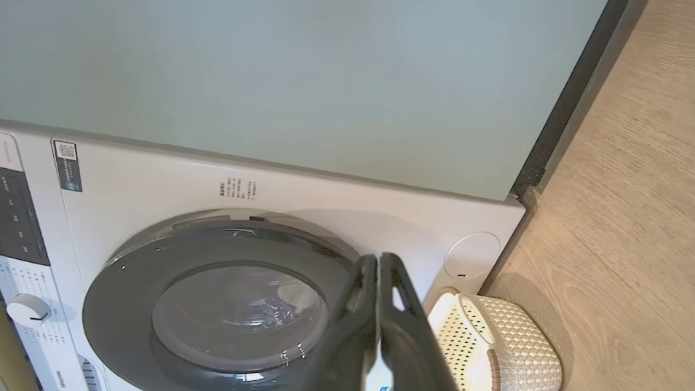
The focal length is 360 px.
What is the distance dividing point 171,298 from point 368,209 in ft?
1.156

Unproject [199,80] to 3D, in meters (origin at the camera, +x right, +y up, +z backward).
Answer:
(-0.169, 0.131, -0.429)

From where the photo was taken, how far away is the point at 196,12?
39.7cm

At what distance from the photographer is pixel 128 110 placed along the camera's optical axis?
0.433 m

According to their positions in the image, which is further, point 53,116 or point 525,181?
point 525,181

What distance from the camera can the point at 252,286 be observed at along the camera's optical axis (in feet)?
2.049

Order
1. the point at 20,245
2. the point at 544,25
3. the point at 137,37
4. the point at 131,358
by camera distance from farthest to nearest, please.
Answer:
the point at 131,358, the point at 20,245, the point at 544,25, the point at 137,37

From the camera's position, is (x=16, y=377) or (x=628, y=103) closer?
(x=628, y=103)

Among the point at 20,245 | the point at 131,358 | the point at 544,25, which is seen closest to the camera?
the point at 544,25

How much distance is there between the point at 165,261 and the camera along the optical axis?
50.9cm

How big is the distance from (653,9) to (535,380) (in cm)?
55.7

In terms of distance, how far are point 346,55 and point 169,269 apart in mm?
381

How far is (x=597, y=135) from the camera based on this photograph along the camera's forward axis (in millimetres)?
524

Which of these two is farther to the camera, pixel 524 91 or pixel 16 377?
pixel 16 377

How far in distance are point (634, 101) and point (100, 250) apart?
30.97 inches

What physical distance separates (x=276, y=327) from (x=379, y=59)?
0.531 meters

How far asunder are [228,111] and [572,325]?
0.577m

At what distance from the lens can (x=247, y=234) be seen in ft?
1.607

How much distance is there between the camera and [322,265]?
0.541m

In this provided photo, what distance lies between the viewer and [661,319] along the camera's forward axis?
384 mm

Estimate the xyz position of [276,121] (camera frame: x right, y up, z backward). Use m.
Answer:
(-0.088, 0.093, -0.465)

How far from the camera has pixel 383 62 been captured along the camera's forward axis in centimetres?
44.8

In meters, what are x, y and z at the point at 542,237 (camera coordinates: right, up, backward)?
(0.345, -0.075, -0.599)
